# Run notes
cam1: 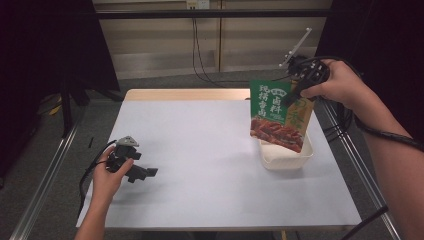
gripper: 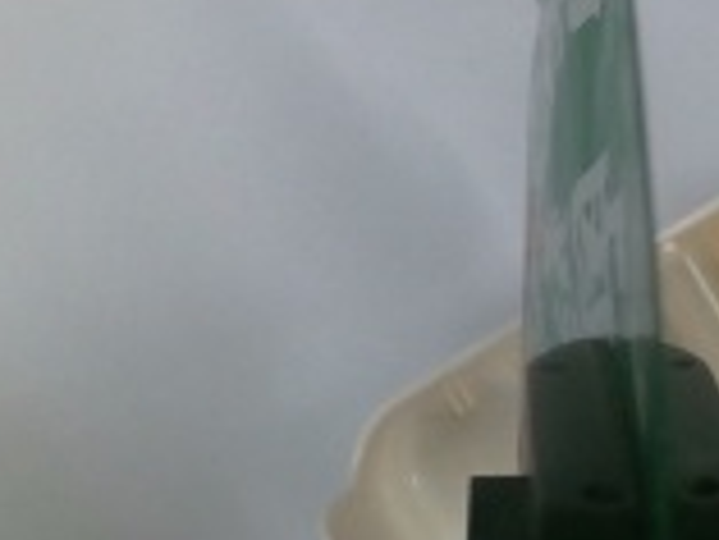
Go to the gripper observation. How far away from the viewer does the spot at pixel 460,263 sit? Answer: 34.4cm.
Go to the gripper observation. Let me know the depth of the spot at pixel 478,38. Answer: Depth: 35.1cm.
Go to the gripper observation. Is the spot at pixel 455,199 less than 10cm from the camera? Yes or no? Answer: no
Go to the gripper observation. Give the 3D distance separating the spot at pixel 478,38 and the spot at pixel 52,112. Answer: Around 15.3cm.
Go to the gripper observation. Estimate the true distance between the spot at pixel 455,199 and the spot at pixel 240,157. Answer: About 7.7cm, straight-line.
